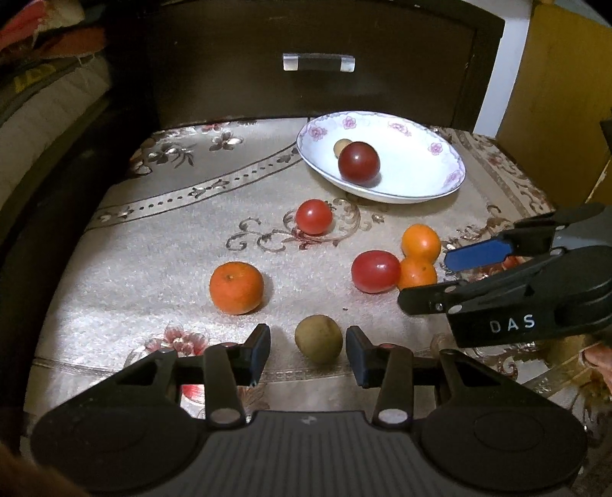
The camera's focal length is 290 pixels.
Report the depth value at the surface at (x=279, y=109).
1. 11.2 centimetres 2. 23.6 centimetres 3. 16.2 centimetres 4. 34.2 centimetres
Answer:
4
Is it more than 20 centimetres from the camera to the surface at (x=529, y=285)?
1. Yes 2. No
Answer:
2
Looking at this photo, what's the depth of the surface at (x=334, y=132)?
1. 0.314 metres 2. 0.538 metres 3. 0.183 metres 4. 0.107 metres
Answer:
1
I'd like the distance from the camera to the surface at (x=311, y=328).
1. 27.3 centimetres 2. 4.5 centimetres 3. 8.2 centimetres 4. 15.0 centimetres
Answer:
4
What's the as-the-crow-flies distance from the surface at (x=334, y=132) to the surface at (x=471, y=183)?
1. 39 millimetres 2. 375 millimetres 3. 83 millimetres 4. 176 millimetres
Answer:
4
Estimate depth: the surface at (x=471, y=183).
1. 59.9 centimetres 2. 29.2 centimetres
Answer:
2
